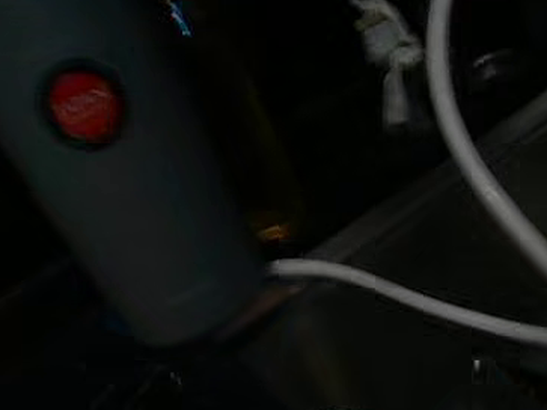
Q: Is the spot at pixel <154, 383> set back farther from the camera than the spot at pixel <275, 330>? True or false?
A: False.
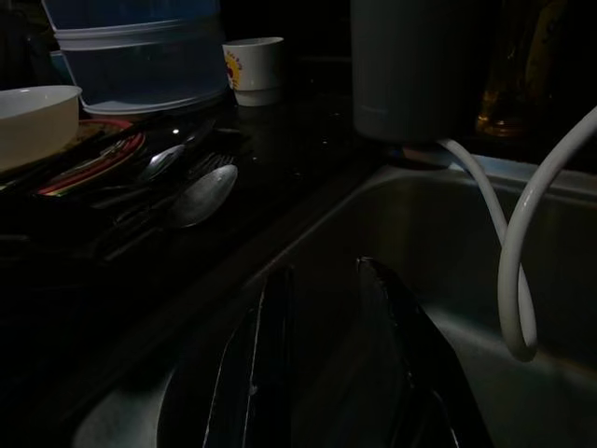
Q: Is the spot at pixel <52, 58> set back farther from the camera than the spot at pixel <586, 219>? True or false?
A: True.
